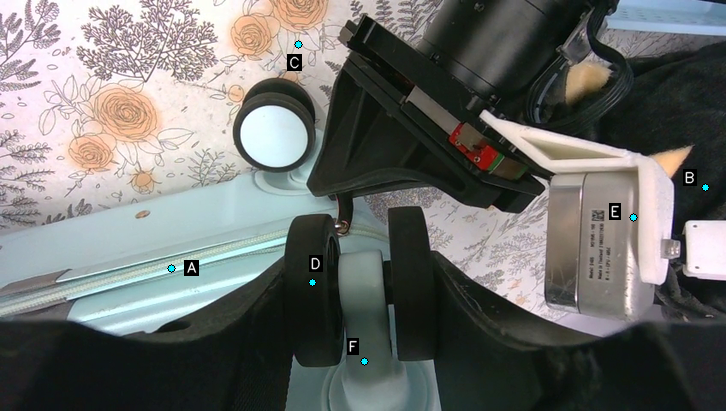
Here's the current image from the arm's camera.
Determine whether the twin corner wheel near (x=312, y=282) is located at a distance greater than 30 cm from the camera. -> no
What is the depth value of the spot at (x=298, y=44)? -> Estimated at 26.6 cm.
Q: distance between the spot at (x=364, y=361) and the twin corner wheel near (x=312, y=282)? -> Straight line: 3.9 cm.
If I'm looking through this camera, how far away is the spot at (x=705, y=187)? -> I'd estimate 27.6 cm.
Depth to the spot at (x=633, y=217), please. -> The depth is 11.0 cm.
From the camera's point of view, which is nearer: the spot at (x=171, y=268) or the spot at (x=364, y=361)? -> The spot at (x=364, y=361) is nearer.
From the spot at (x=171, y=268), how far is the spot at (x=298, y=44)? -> Approximately 17.4 cm.
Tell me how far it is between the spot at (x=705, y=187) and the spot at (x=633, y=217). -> 24.2 cm or so.
